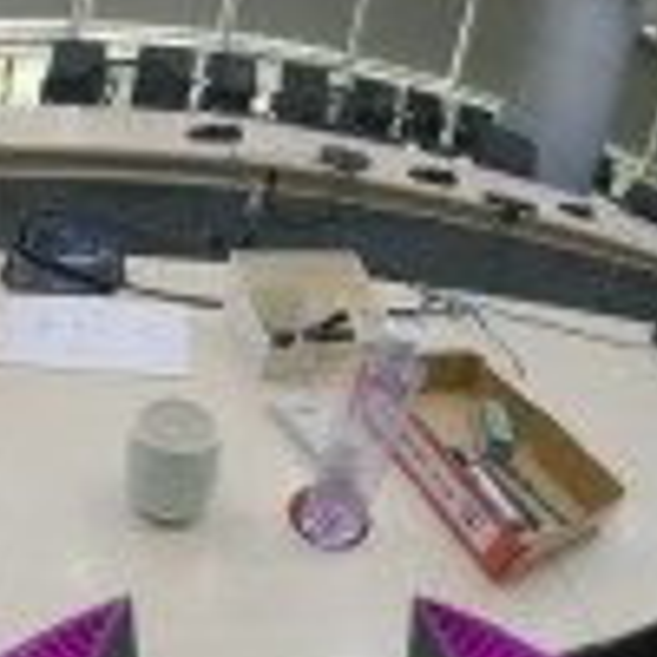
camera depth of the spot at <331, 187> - 7 feet.
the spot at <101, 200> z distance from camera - 8 feet.
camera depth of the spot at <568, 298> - 11 feet.
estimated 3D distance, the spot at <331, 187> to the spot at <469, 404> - 5 feet.
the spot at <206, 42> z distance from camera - 16 feet.
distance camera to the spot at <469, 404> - 3 feet.
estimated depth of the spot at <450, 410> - 3 feet.
